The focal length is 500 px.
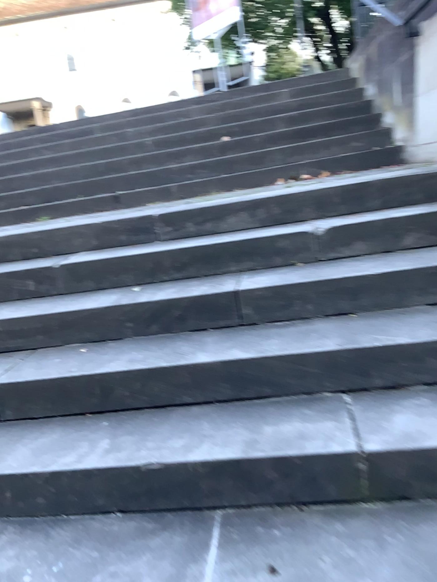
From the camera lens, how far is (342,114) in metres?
4.49

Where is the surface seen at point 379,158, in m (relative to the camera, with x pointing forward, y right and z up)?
(3.56, 1.15, 0.94)

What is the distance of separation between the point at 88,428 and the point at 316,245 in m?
1.15

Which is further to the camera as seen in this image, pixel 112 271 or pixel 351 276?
pixel 112 271

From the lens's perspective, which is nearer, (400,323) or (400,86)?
(400,323)

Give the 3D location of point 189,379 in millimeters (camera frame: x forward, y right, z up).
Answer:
(1620, -93, -285)

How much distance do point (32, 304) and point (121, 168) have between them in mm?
2750

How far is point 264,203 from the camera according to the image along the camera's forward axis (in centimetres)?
247

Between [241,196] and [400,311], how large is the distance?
3.70 ft

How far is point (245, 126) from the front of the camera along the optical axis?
4.78 meters

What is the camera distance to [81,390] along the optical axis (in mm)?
1700

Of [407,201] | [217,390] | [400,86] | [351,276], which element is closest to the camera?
[217,390]

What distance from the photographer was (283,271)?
6.73ft

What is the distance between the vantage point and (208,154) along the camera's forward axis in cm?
445

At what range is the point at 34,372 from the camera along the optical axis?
1.80 meters

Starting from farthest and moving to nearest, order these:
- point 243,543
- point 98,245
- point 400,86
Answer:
point 400,86 > point 98,245 > point 243,543

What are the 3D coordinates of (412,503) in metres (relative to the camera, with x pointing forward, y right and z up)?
(1.26, 0.48, -0.53)

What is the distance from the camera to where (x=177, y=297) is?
1.94m

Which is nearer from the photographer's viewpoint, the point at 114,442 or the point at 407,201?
the point at 114,442

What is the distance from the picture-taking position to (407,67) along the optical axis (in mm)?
3775

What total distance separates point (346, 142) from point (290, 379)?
10.1ft

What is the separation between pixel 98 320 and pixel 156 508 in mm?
841

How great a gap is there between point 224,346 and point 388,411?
580mm
